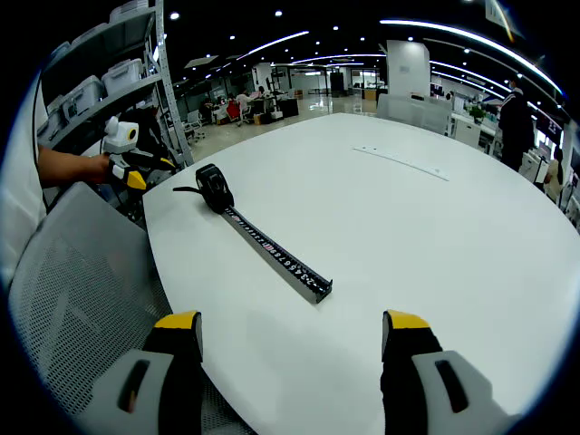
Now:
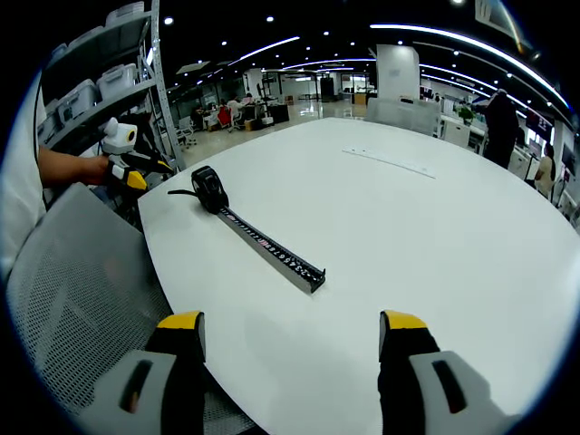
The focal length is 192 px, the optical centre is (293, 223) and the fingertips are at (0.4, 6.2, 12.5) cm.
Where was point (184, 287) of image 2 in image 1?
[186, 290]
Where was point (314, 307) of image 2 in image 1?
[319, 316]
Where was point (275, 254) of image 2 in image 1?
[281, 260]
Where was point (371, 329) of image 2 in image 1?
[374, 331]
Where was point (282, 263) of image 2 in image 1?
[287, 270]
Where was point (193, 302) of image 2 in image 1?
[195, 302]
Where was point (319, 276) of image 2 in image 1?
[325, 286]
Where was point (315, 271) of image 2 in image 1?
[322, 281]
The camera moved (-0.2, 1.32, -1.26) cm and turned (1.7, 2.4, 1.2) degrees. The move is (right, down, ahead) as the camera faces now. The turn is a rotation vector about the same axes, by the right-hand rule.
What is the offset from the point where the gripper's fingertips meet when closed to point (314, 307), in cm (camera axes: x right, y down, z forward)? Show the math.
In image 1: (319, 316)
Lens distortion: too large to triangulate
Depth by eye ≈ 19.6 cm
Right of the camera ≈ 2.3 cm
Down from the camera ≈ 9.3 cm
Offset = (right, down, depth) - fingertips = (2.3, 9.3, 19.6) - (0.4, 6.2, 12.5) = (1.9, 3.1, 7.1) cm
Is that point where the fingertips would close? no
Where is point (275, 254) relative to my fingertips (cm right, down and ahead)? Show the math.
In image 1: (281, 260)
Lens distortion: too large to triangulate
Depth by eye ≈ 24.9 cm
Right of the camera = (x - centre x) * depth / focal length = (275 - 293) * 24.9 / 192 = -2.3 cm
Down from the camera = (y - centre y) * depth / focal length = (254 - 223) * 24.9 / 192 = 4.0 cm
Offset = (right, down, depth) - fingertips = (-2.3, 4.0, 24.9) - (0.4, 6.2, 12.5) = (-2.7, -2.2, 12.4) cm
Is that point where the fingertips would close? no
